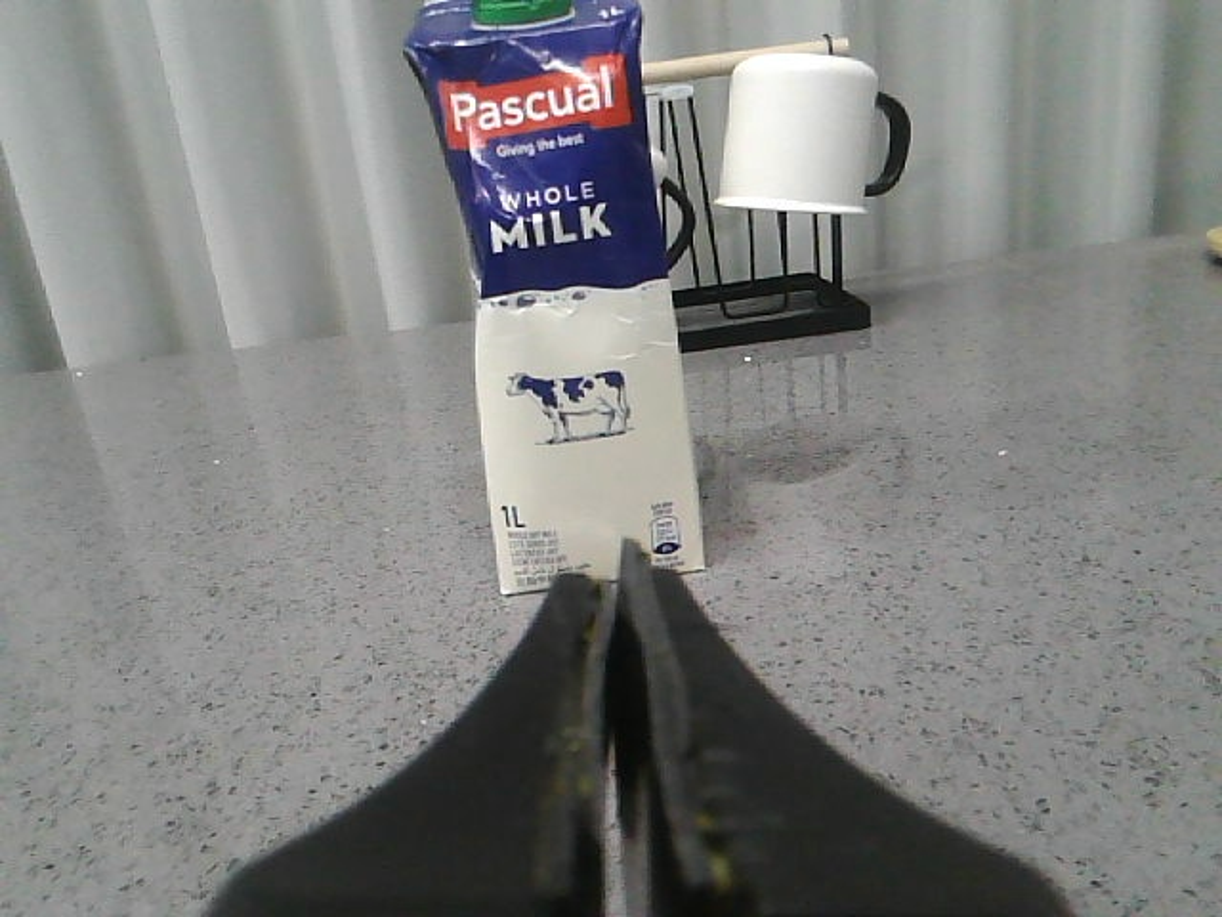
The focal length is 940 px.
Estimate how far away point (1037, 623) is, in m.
0.29
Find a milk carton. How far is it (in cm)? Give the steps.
Position in the image: (531, 81)
Edge pixels: (477, 296), (665, 274)
Size in the image = sqrt((665 - 477)^2 + (296 - 274)^2) = 189 px
Physical size ≈ 5.9 cm
Distance from the camera = focal length * physical size / size in the image = 940 * 5.9 / 189 = 29.3 cm
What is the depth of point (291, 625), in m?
0.34
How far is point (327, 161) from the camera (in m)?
0.74
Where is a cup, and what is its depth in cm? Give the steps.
Position in the image: (799, 123)
Edge pixels: (810, 211), (822, 57)
Size in the image = sqrt((822 - 810)^2 + (211 - 57)^2) = 154 px
Physical size ≈ 8.5 cm
Distance from the camera = focal length * physical size / size in the image = 940 * 8.5 / 154 = 51.9 cm
